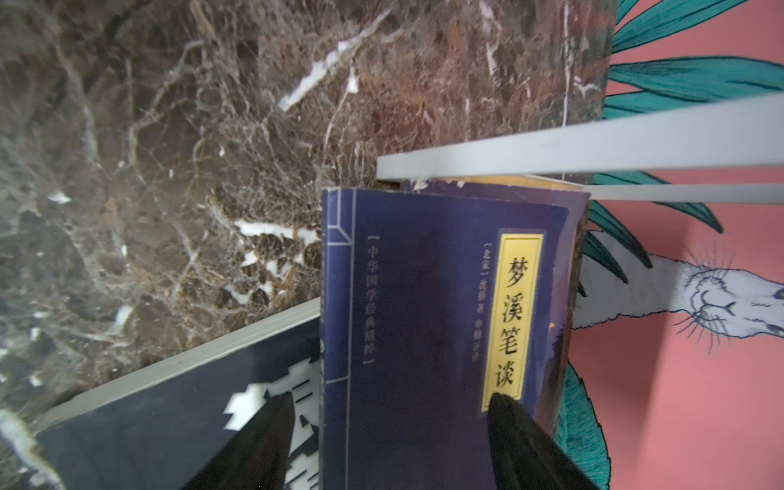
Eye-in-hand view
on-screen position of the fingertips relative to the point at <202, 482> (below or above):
Above
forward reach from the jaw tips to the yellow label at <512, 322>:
5.5 centimetres
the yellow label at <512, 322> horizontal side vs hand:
Right
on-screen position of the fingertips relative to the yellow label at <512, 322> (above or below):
Below
